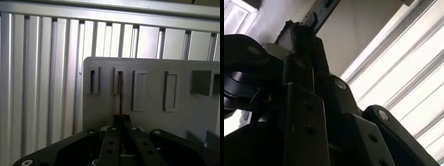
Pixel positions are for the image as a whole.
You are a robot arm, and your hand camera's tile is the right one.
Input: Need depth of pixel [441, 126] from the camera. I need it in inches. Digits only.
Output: 10.4
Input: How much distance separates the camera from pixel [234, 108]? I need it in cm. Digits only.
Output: 10.9
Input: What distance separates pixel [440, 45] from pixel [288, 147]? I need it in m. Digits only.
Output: 0.175
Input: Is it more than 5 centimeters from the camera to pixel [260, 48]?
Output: Yes.
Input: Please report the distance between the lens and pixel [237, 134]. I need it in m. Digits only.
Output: 0.081
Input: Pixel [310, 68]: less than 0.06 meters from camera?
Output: No.
